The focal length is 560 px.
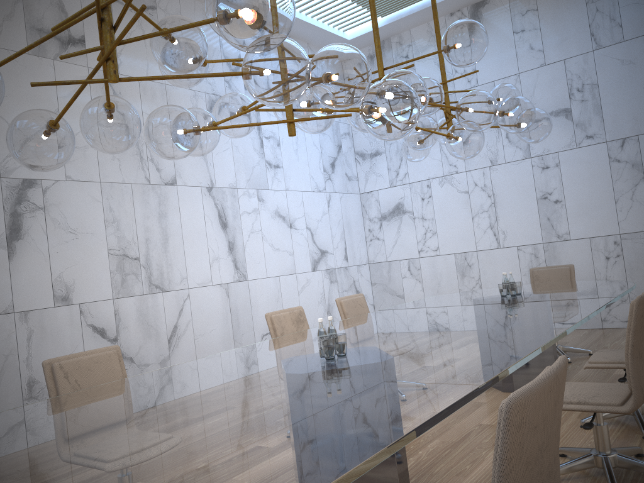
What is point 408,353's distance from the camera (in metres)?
2.85

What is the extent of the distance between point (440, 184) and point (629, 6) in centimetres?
345

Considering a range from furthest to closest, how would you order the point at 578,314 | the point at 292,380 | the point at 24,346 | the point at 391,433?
the point at 24,346, the point at 578,314, the point at 292,380, the point at 391,433

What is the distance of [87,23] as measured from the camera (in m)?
6.04

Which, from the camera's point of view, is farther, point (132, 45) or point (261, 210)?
point (261, 210)

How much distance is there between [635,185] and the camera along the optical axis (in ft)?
23.9

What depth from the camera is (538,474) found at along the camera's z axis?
1.42 meters

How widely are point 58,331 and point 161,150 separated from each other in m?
3.39

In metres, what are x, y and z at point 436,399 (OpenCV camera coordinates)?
(0.39, 0.54, 1.91)

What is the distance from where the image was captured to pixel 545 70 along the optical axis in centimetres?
791

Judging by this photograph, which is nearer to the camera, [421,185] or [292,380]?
[292,380]

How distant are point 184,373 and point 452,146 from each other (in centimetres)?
240

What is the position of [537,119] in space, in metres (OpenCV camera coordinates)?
(1.67, -0.95, 4.32)

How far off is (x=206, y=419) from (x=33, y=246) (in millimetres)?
4066

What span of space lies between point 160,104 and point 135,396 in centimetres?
483

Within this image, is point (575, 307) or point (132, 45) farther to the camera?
point (132, 45)

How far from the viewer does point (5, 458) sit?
6.05ft

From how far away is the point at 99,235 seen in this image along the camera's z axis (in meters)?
5.85

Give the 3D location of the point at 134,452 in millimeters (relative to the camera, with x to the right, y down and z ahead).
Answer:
(-580, 654, 1728)

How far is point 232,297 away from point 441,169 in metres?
3.99

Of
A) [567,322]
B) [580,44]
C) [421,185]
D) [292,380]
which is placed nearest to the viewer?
[292,380]

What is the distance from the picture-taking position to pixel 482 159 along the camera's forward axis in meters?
8.53

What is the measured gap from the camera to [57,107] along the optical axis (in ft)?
18.6
